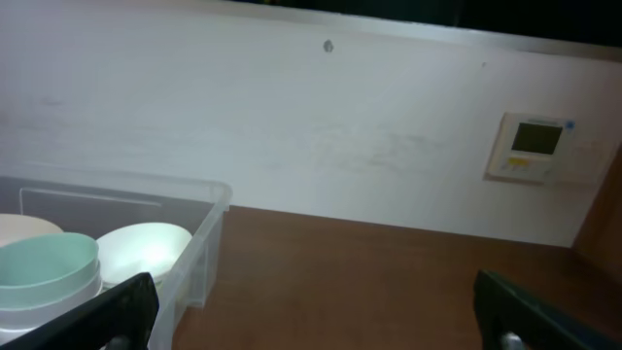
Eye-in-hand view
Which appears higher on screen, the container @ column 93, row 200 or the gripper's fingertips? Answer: The container @ column 93, row 200 is higher in the photo.
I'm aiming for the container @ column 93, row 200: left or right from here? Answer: For the container @ column 93, row 200, it's left.
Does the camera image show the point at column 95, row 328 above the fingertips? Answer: No.
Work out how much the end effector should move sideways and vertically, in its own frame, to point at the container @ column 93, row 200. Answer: You'd move 29.5 cm to the left and 13.9 cm down.
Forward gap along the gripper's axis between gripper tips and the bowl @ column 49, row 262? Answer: Approximately 14.4 cm.
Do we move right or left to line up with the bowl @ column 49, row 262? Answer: Left for the bowl @ column 49, row 262.
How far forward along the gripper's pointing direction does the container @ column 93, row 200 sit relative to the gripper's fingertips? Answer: That'd be 29.9 cm.
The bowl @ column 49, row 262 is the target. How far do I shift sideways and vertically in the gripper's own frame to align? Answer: Aligning the claw with the bowl @ column 49, row 262 in the gripper frame takes 23.0 cm to the left and 11.5 cm down.
